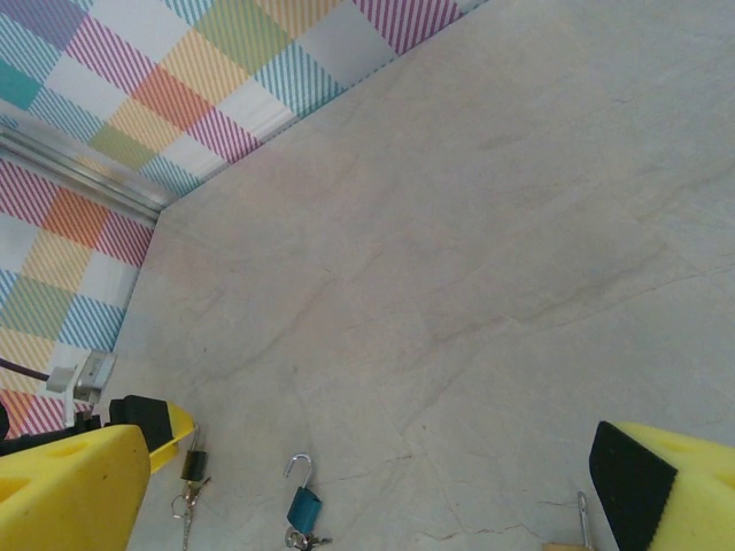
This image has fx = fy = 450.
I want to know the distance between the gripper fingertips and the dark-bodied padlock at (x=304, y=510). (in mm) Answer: 280
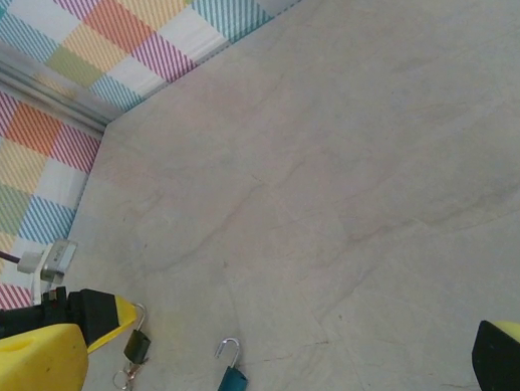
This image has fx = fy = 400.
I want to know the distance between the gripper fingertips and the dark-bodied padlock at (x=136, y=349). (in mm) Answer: 415
